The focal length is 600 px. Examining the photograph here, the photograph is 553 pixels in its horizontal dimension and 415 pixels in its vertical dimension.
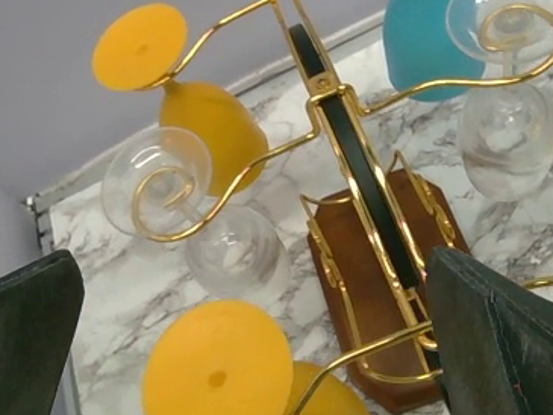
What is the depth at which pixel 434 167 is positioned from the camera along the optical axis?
23.25 inches

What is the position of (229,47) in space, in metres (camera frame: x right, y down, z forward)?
(-0.054, -0.183, 0.676)

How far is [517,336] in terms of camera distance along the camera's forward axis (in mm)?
96

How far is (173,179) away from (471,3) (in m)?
0.194

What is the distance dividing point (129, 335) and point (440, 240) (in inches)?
12.93

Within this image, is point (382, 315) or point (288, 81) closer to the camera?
point (382, 315)

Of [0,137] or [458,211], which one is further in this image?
[0,137]

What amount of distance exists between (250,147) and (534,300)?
0.410 meters

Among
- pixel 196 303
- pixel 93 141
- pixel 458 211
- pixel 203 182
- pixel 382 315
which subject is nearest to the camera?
pixel 203 182

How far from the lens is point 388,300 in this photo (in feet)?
1.739

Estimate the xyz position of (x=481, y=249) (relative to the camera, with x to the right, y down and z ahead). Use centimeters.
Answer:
(18.7, 3.8, 54.3)

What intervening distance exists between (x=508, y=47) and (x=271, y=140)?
0.379m

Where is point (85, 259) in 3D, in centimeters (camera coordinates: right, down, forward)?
(-21.7, 5.9, 68.0)

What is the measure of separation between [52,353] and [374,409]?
0.432 m

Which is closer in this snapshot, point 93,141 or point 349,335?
point 349,335

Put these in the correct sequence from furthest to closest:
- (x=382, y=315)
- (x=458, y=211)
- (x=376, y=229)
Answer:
(x=458, y=211) > (x=382, y=315) > (x=376, y=229)

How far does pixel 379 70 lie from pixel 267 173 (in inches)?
6.74

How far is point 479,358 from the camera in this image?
0.113 metres

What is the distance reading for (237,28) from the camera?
65.5cm

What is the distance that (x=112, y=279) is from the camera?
0.657m

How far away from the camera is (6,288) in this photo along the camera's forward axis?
0.372 ft

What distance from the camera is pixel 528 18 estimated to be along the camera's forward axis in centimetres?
31.3

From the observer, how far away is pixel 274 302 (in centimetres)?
58.6
